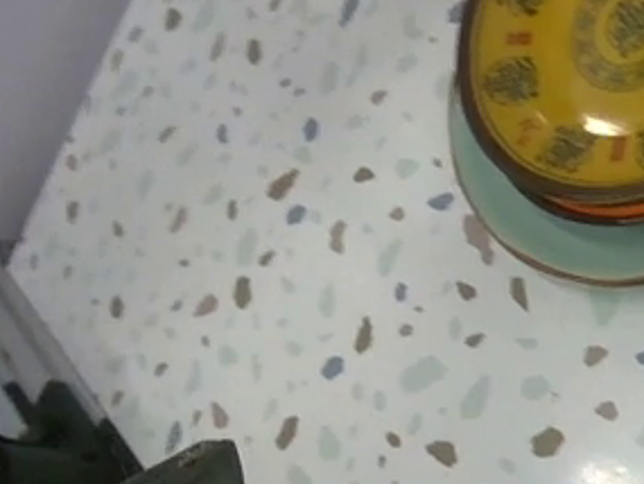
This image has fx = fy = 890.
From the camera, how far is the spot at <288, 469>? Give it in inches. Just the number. 18.6
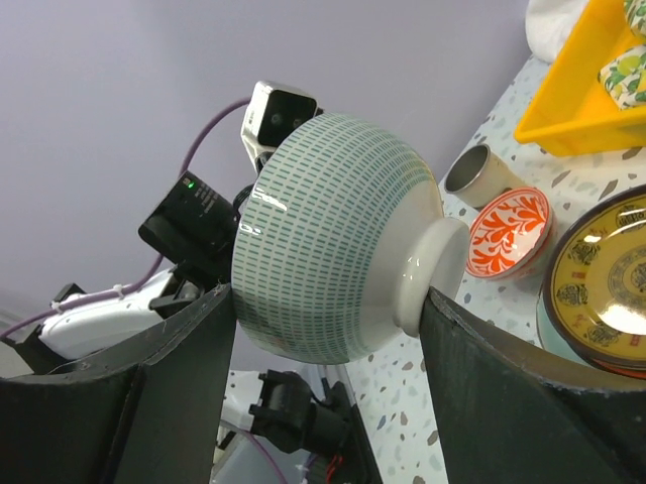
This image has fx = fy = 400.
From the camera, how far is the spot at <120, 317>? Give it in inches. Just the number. 15.8
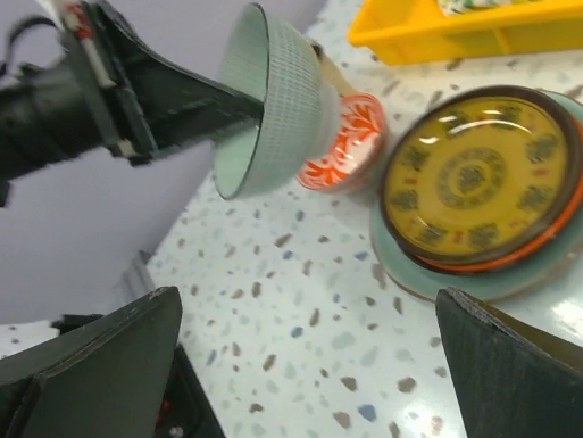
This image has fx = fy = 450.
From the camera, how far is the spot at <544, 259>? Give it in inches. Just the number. 11.4
